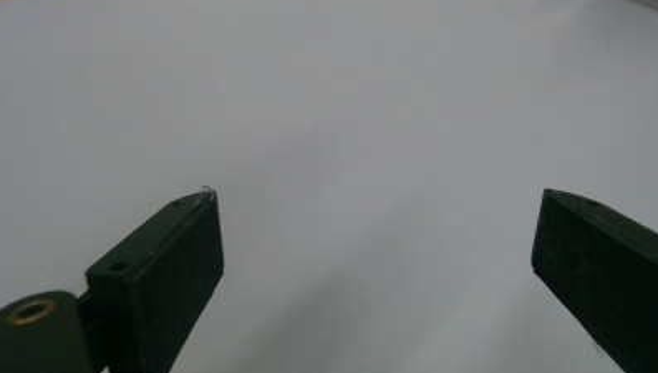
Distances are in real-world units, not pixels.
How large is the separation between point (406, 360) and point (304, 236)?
0.220 ft

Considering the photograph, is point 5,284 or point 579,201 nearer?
point 579,201

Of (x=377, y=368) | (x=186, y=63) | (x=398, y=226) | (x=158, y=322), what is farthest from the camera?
(x=186, y=63)

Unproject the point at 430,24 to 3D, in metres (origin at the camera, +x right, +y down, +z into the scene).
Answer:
(0.082, -0.131, 0.287)

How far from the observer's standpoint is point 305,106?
0.220 metres

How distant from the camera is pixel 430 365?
0.436ft

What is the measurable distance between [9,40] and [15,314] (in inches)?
11.11

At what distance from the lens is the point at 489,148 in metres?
0.203

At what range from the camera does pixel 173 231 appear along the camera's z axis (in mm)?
74

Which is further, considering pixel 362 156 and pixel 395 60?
pixel 395 60

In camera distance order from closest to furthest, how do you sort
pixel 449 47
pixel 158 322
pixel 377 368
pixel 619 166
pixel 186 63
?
pixel 158 322
pixel 377 368
pixel 619 166
pixel 186 63
pixel 449 47

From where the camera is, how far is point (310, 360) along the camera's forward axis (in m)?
0.134

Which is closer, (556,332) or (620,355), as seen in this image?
(620,355)

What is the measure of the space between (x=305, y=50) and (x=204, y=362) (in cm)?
20.7

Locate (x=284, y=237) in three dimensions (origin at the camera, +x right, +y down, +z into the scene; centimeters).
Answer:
(-2.0, 2.3, 16.5)

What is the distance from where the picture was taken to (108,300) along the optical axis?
62 millimetres

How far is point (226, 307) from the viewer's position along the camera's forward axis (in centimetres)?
14.5

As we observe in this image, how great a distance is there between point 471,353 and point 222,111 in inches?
7.04

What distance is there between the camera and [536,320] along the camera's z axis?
14.4 cm

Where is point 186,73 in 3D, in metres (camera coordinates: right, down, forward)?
(-0.093, -0.074, 0.237)

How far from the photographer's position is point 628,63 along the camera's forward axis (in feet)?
0.855

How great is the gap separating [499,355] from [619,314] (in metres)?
0.078

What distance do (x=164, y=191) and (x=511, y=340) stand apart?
168mm
